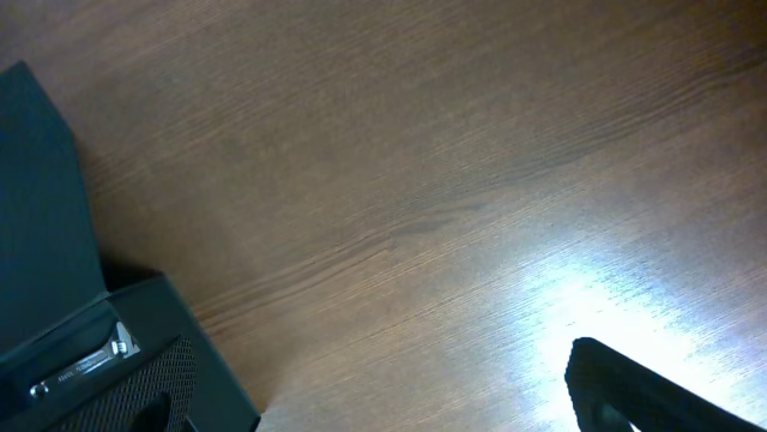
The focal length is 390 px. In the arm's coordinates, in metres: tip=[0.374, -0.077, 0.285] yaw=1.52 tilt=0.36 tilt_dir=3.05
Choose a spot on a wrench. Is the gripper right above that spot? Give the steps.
Wrench: at (90, 364)
Going straight down, the gripper lands at: (376, 230)
Error right in the image ≈ -0.294 m
Error up in the image ≈ -0.139 m
Image right, in the arm's axes = (cos(yaw), sin(yaw)) = (cos(1.52), sin(1.52)) = (0.051, 0.999)
Image up, in the arm's axes = (-sin(yaw), cos(yaw)) = (-0.999, 0.051)
Move = error right × image right + error up × image up = -0.294 × (0.051, 0.999) + (-0.139) × (-0.999, 0.051) = (0.124, -0.301) m
New position = tip + move = (0.374, -0.077) + (0.124, -0.301) = (0.498, -0.378) m
Length of the move = √(0.124² + (-0.301)²) = 0.326 m
Lined up (within 0.02 m)? 0.326 ≥ 0.02, so no
